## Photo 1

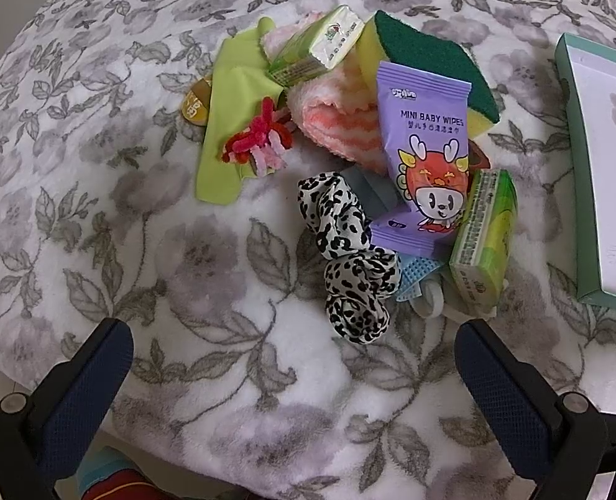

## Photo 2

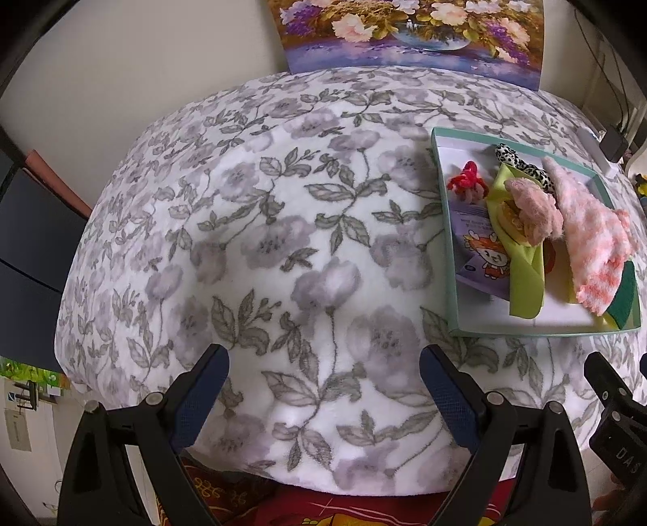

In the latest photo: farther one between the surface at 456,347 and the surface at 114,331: The surface at 114,331.
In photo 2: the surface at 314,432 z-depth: 0.17m.
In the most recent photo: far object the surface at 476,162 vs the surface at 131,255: The surface at 131,255.
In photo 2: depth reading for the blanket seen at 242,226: 0.26m.
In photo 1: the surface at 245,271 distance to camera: 0.24m.
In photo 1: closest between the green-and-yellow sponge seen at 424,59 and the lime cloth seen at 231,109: The green-and-yellow sponge.
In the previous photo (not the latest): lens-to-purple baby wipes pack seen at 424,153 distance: 0.18m.
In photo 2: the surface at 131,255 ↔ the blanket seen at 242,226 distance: 0.21m.
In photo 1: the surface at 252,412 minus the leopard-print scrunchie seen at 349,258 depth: 0.03m.
